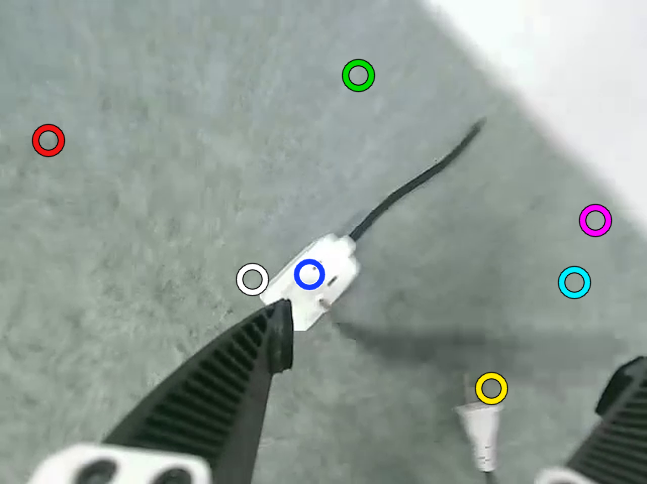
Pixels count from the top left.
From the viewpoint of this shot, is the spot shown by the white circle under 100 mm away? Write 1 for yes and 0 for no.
0
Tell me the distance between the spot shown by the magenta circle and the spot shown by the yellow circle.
136 mm
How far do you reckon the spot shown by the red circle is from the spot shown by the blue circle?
147 mm
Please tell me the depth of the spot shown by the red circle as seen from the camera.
226 mm
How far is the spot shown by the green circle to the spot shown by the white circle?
136 mm
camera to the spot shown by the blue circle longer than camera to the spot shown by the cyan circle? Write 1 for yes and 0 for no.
0
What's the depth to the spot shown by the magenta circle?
311 mm
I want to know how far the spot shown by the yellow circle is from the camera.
281 mm
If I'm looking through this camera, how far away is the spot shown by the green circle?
272 mm
